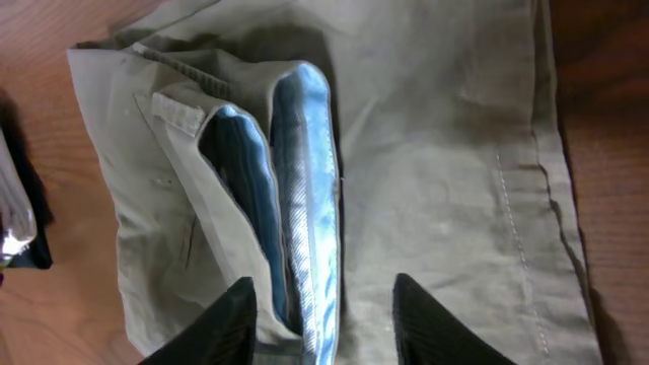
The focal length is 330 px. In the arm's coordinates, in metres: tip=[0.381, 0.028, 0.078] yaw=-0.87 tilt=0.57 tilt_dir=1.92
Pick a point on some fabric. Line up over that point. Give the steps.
Fabric: pixel (458, 214)
Where the gripper would land: (410, 214)
Offset right in the image ≈ 0.023 m
Offset up in the image ≈ 0.004 m
Image right, in the arm's axes = (cos(yaw), sin(yaw)) = (cos(-0.87), sin(-0.87)) = (0.645, -0.764)
Image up, in the arm's axes = (-sin(yaw), cos(yaw)) = (0.764, 0.645)
Move = offset right × image right + offset up × image up = 0.023 × (0.645, -0.764) + 0.004 × (0.764, 0.645) = (0.018, -0.015) m
Target = tip + move = (0.381, 0.028) + (0.018, -0.015) = (0.399, 0.013) m
Distance to move = √(0.018² + (-0.015)²) = 0.023 m
Already lined up (within 0.02 m)? 0.023 ≥ 0.02, so no
